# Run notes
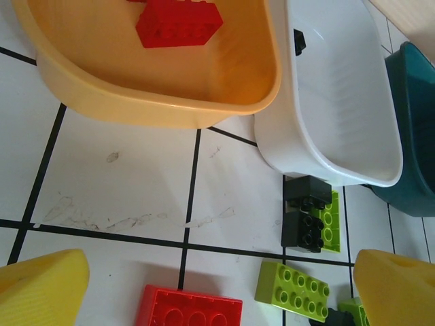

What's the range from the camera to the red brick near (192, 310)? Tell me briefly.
The red brick near (192, 310) sits 16.4 cm from the camera.
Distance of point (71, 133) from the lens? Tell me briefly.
The camera's distance to point (71, 133) comes out to 17.2 cm.
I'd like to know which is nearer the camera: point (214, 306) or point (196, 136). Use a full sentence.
Between point (214, 306) and point (196, 136), the one that comes first in depth is point (214, 306).
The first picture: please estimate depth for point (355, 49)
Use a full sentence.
Seen from the camera, point (355, 49) lies at a depth of 34.9 cm.
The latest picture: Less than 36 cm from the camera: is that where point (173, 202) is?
yes
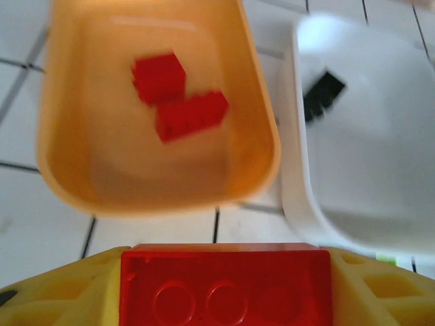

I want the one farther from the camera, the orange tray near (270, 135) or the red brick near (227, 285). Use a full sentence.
For the orange tray near (270, 135) versus the red brick near (227, 285), the deeper object is the orange tray.
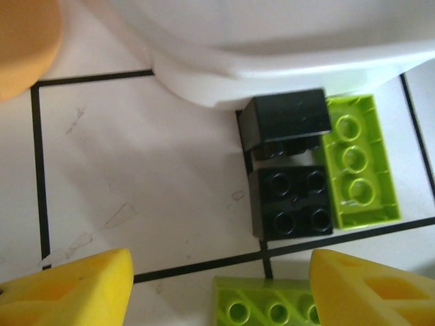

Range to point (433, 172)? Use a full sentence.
The estimated depth of point (433, 172) from the camera is 14.7 cm.
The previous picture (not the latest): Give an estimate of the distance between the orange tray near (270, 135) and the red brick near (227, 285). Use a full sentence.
From the orange tray near (270, 135) to the red brick near (227, 285) it is 15.3 cm.
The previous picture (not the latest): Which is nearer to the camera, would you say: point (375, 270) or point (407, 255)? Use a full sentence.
Between point (375, 270) and point (407, 255), the one more in the foreground is point (375, 270).
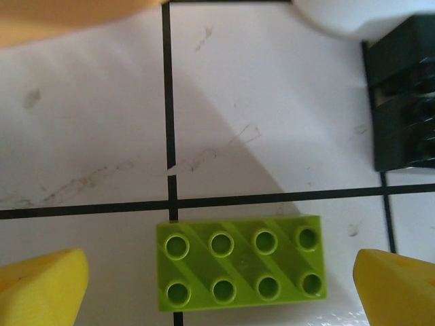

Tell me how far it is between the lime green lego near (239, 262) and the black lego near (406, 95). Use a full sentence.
The segment joining the lime green lego near (239, 262) and the black lego near (406, 95) has a length of 9.8 cm.
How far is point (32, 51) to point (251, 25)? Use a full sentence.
Point (251, 25) lies at a distance from point (32, 51) of about 10.5 cm.
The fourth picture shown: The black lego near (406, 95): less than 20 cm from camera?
yes
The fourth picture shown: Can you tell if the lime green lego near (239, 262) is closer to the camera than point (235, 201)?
yes
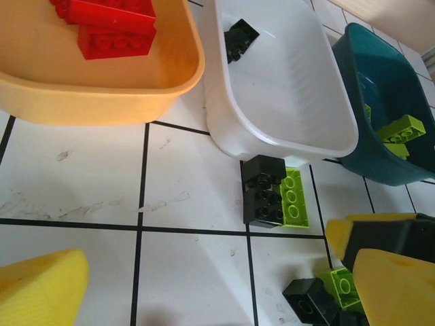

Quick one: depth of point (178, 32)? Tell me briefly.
The distance from the camera to point (178, 32) is 24.7 cm.
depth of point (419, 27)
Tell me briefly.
Point (419, 27) sits 64.9 cm from the camera.
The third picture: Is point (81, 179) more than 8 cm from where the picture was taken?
yes
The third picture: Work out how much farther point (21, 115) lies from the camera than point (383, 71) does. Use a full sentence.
Seen from the camera, point (21, 115) lies further off than point (383, 71) by about 2.0 cm.
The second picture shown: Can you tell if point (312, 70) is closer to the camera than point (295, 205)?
no
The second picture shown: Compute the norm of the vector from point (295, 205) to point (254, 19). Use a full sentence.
In the real scene, point (295, 205) and point (254, 19) are separated by 26.0 cm, point to point.
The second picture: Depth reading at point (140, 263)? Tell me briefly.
Point (140, 263) sits 6.9 cm from the camera.
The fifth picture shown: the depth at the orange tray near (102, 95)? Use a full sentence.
From the lens, the orange tray near (102, 95) is about 16.6 cm away.
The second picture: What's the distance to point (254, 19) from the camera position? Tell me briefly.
Point (254, 19) is at a depth of 35.1 cm.
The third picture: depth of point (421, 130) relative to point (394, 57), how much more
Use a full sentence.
The distance from the camera to point (421, 130) exceeds that to point (394, 57) by 6.9 cm.
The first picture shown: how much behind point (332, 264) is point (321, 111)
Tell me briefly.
Depth-wise, point (321, 111) exceeds point (332, 264) by 5.5 cm.
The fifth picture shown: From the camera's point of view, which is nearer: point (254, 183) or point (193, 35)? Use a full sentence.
Of point (254, 183) and point (193, 35), the shallower in depth is point (193, 35).
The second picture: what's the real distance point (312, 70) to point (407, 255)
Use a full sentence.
Measured point to point, point (312, 70) and point (407, 255) are 22.7 cm apart.
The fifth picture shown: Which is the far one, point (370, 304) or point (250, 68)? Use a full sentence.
Of point (370, 304) and point (250, 68), the more remote from the camera is point (250, 68).
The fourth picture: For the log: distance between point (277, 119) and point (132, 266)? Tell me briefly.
The distance of point (277, 119) from point (132, 266) is about 9.3 cm.
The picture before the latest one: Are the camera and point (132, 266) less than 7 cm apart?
no
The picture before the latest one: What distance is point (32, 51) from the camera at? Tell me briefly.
The z-distance from the camera to point (32, 51) is 12.4 cm.
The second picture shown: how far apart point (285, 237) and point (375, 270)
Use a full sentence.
The real-world distance between point (285, 237) and point (375, 270) is approximately 18.9 cm.
